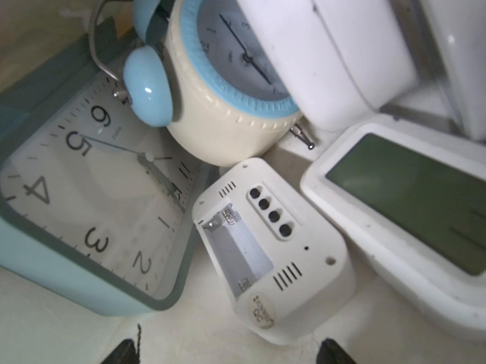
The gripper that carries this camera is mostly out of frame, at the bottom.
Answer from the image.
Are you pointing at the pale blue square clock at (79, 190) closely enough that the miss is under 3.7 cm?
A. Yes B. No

B. No

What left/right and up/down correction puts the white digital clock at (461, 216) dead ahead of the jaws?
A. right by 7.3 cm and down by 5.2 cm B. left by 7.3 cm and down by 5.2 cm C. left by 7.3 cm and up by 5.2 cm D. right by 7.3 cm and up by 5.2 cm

D. right by 7.3 cm and up by 5.2 cm

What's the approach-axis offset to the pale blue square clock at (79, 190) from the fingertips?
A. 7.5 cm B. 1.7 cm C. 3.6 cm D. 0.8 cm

C. 3.6 cm

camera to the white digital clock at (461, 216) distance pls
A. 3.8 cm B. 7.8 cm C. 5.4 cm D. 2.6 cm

B. 7.8 cm

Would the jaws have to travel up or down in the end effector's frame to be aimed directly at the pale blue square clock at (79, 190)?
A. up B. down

A. up

